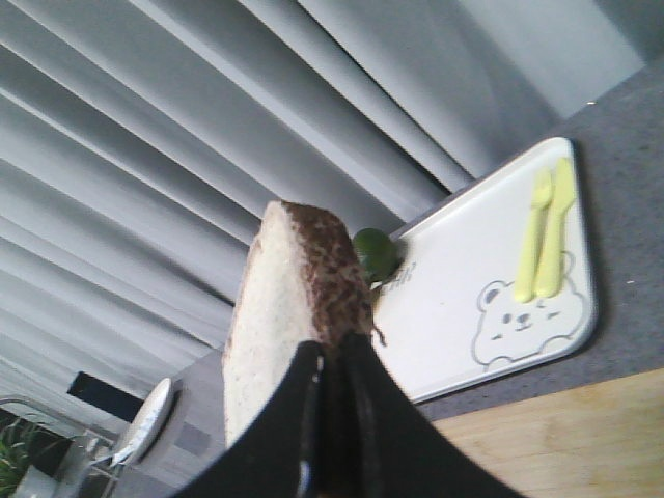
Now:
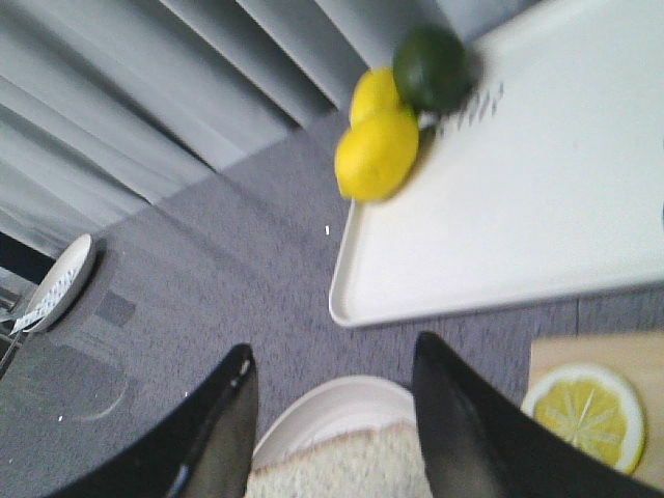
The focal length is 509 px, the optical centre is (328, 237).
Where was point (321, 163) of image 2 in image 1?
hidden
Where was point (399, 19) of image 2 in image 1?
[360, 212]
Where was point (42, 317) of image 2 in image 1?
[133, 450]
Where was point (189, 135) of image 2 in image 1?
[235, 297]
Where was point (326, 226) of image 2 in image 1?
hidden
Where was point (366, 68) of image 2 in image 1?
hidden
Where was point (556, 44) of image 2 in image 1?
[444, 232]
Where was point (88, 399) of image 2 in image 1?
out of view
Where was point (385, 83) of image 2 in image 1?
hidden
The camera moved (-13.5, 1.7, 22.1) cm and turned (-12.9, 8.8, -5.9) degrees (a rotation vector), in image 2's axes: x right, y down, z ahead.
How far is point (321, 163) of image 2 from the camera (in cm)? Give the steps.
Same point in image 1: hidden, so can't triangulate
Depth by eye ≈ 59.9 cm
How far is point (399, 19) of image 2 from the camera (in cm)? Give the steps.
Same point in image 1: (360, 212)
Lens distortion: small
Corrected for the turn = (360, 212) rotated by (12.9, -8.8, 5.9) degrees = (290, 93)
Disparity in x = 290 - 399 = -109 px
Pixels from centre = 290 - 328 = -38 px
Depth = (focal length × move right - pixels from centre × move ahead) / disparity = (509 × (-13.5) - (-38) × 22.1) / (-109) = (-6871.5 - (-839.8)) / (-109) = -6031.7 / (-109) = 55.3 cm
